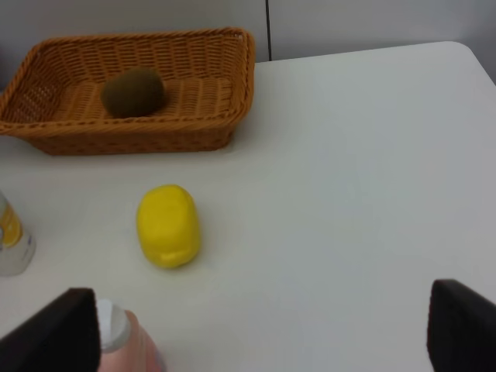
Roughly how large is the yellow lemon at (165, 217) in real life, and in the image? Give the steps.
Actual size ~ 7.6 cm
Opposite edges: (161, 186), (174, 267)
Apparent size = sqrt((174 - 161)**2 + (267 - 186)**2) = 82 px
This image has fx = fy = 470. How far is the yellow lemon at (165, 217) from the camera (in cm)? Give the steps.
Depth = focal length * actual size / apparent size = 470 * 7.6 / 82 = 43.6 cm
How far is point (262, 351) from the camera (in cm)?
38.8
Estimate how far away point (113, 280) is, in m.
0.443
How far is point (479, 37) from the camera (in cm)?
66.4
